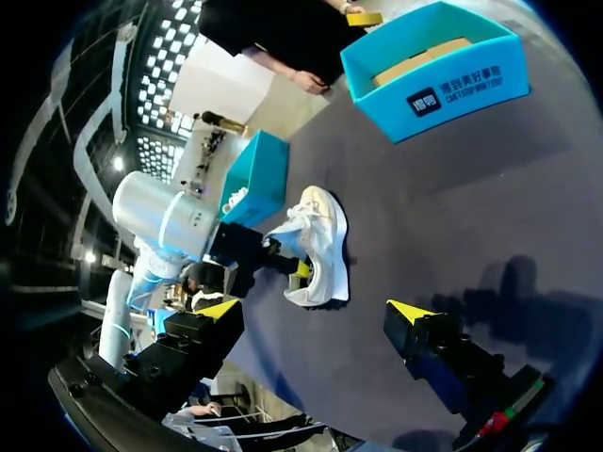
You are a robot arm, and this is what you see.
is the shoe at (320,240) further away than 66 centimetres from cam no
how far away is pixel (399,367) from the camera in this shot 26.1 centimetres
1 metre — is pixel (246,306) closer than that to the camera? yes
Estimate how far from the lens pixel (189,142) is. 610.2 centimetres
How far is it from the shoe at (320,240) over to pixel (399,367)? 28.5 centimetres
